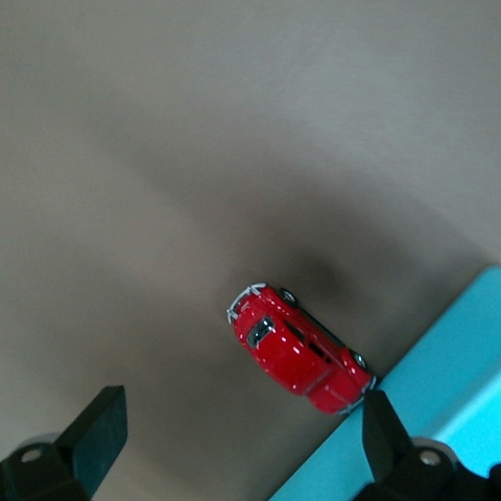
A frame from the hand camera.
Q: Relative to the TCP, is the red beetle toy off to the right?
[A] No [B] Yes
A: [B]
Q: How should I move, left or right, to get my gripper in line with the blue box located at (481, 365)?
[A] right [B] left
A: [A]
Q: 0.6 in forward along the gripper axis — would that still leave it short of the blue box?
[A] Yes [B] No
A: [A]
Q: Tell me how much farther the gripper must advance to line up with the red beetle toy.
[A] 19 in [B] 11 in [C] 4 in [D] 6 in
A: [C]
